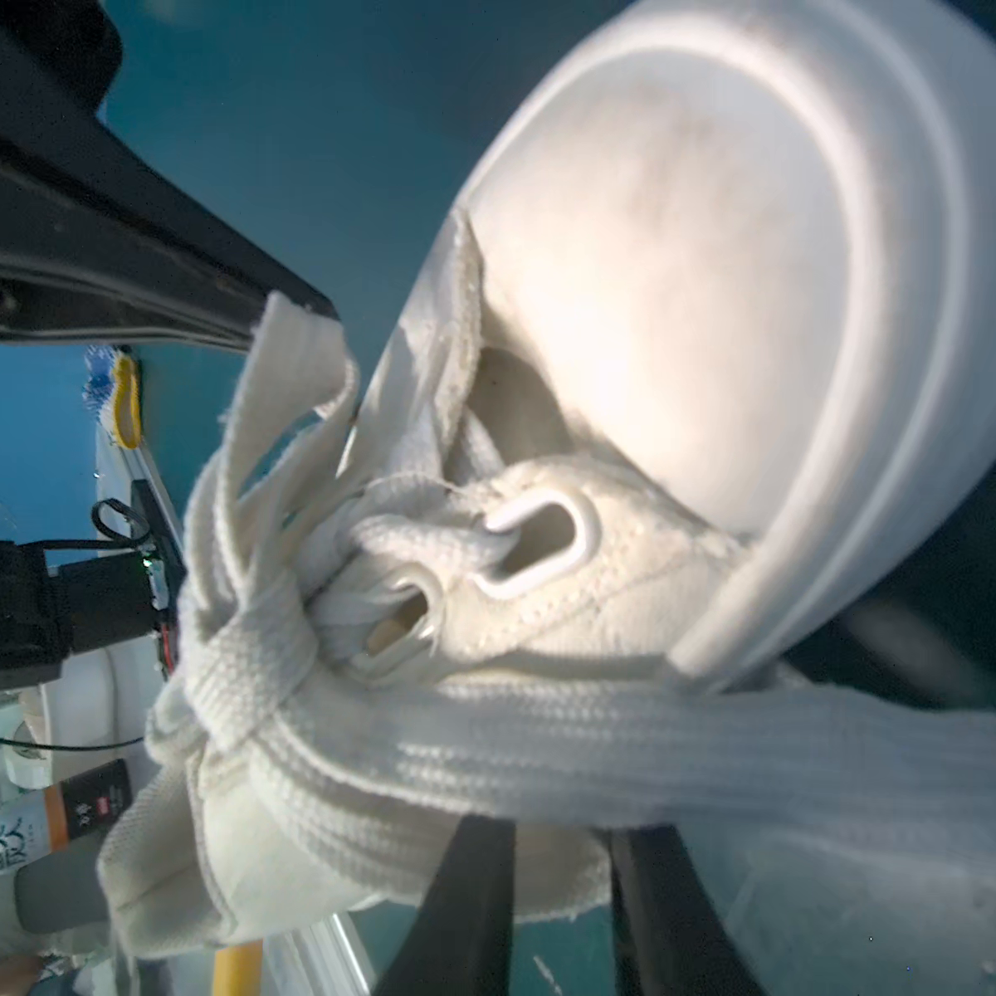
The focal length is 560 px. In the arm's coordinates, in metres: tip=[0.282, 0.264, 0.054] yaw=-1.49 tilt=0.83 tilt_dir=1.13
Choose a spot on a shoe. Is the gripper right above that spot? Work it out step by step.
Shoe: at (710, 371)
Going straight down, the gripper lands at: (547, 775)
Error right in the image ~ 0.033 m
Error up in the image ~ 0.062 m
Image right, in the arm's axes = (cos(yaw), sin(yaw)) = (cos(-1.49), sin(-1.49)) = (0.081, -0.997)
Image up, in the arm's axes = (-sin(yaw), cos(yaw)) = (0.997, 0.081)
Move = error right * image right + error up * image up = 0.033 * (0.081, -0.997) + 0.062 * (0.997, 0.081) = (0.064, -0.028) m
Target = tip + move = (0.282, 0.264) + (0.064, -0.028) = (0.346, 0.236) m
Length of the move = sqrt(0.064**2 + (-0.028)**2) = 0.070 m
Lined up (within 0.02 m)? 0.070 >= 0.02, so no
